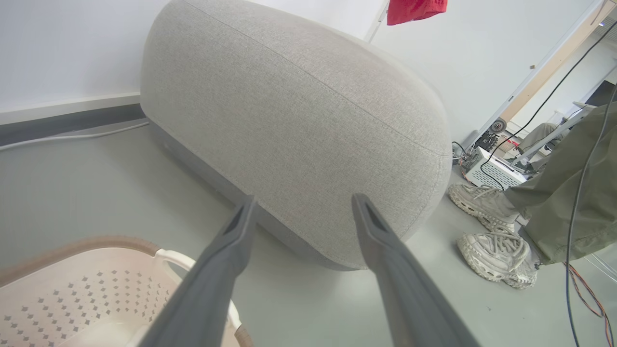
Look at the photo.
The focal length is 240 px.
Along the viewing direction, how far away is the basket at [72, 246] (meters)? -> 0.203 m
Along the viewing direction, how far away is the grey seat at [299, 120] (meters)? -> 0.311 m
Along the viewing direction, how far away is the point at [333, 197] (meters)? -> 0.326 m
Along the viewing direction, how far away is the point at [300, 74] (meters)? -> 0.309 m
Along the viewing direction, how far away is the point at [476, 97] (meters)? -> 1.318 m
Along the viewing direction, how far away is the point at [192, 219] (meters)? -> 0.448 m
